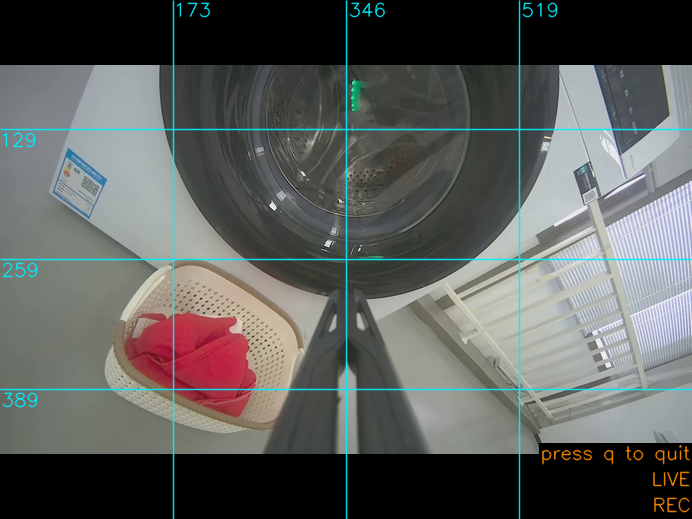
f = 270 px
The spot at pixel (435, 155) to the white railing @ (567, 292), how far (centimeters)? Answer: 181.1
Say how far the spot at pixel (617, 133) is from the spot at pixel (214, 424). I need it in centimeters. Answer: 71.5
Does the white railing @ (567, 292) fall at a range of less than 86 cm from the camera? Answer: no
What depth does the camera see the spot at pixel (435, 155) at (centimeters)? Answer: 38.3
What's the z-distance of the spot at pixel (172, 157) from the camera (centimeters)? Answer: 36.1
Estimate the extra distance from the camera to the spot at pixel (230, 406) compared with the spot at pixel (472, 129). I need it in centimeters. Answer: 9.6
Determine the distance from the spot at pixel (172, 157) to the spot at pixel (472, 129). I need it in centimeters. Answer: 41.4
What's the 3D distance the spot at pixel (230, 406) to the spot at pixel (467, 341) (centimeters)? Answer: 192.7
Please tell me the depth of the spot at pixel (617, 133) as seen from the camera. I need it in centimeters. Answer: 34.8
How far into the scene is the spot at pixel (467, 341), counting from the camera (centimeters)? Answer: 199.0
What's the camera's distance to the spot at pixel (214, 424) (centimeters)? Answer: 38.1
